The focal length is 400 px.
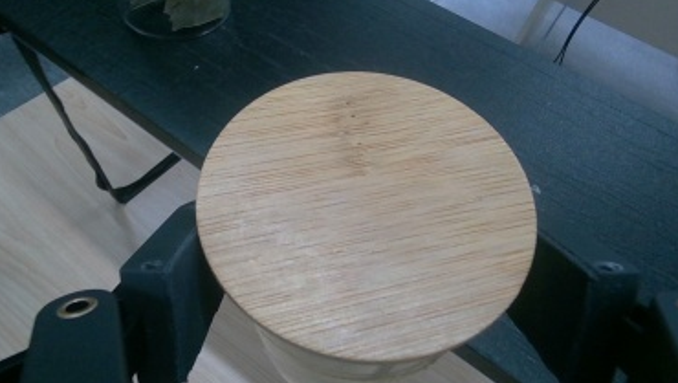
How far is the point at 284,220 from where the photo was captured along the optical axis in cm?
7.4

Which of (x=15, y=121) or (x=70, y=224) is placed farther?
(x=15, y=121)

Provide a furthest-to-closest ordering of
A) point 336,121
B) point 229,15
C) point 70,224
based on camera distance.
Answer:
point 70,224
point 229,15
point 336,121

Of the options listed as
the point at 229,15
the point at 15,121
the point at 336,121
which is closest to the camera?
the point at 336,121

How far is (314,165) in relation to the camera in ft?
0.265

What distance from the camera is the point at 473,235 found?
0.076m

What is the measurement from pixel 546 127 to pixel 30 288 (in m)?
0.415

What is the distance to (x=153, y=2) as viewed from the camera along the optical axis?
19.9cm

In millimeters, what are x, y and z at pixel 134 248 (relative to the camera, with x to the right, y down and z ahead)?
(-191, 53, 362)

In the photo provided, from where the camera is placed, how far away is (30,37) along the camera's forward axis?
0.669 ft

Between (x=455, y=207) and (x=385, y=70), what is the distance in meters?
0.159

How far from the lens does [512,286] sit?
0.071 metres

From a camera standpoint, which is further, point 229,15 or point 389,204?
point 229,15

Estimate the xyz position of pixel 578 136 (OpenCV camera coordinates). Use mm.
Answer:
(128, -29, 217)

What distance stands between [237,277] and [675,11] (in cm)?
155.2

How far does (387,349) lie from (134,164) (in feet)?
1.360

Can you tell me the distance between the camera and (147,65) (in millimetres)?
199

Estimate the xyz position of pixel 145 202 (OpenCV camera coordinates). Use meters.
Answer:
(-0.193, 0.011, 0.388)

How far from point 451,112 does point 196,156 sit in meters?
0.125

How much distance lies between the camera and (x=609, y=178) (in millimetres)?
204

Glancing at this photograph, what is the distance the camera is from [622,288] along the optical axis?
7.0 cm

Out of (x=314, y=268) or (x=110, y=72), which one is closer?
(x=314, y=268)

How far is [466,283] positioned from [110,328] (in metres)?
0.059
